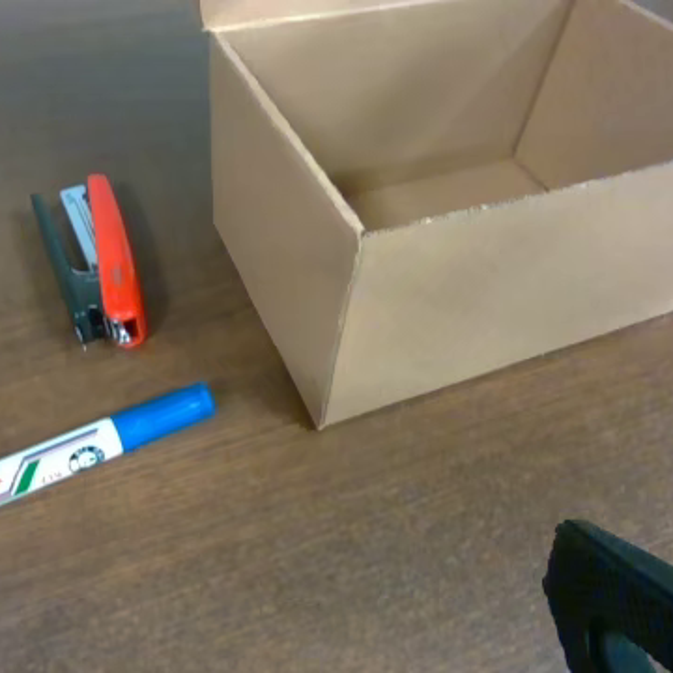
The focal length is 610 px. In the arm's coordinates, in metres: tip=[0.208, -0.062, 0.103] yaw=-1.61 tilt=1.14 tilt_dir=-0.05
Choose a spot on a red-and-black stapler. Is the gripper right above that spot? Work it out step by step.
Red-and-black stapler: pixel (98, 262)
Spot straight below the gripper: below the image
Gap right in the image ~ -0.070 m
Gap up in the image ~ 0.161 m
Image right, in the arm's axes = (cos(yaw), sin(yaw)) = (cos(-1.61), sin(-1.61)) = (-0.039, -0.999)
Image up, in the arm's axes = (-sin(yaw), cos(yaw)) = (0.999, -0.039)
Move = gap right * image right + gap up * image up = -0.070 * (-0.039, -0.999) + 0.161 * (0.999, -0.039) = (0.164, 0.064) m
New position = tip + move = (0.208, -0.062) + (0.164, 0.064) = (0.372, 0.002) m
Length of the move = sqrt(0.164**2 + 0.064**2) = 0.176 m
Lined up (within 0.02 m)? 0.176 >= 0.02, so no
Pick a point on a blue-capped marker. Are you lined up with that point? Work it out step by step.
Blue-capped marker: pixel (15, 473)
Spot straight below the gripper: below the image
Gap right in the image ~ -0.084 m
Gap up in the image ~ 0.063 m
Image right, in the arm's axes = (cos(yaw), sin(yaw)) = (cos(-1.61), sin(-1.61)) = (-0.039, -0.999)
Image up, in the arm's axes = (-sin(yaw), cos(yaw)) = (0.999, -0.039)
Move = gap right * image right + gap up * image up = -0.084 * (-0.039, -0.999) + 0.063 * (0.999, -0.039) = (0.066, 0.081) m
New position = tip + move = (0.208, -0.062) + (0.066, 0.081) = (0.274, 0.019) m
Length of the move = sqrt(0.066**2 + 0.081**2) = 0.104 m
Lined up (within 0.02 m)? 0.104 >= 0.02, so no
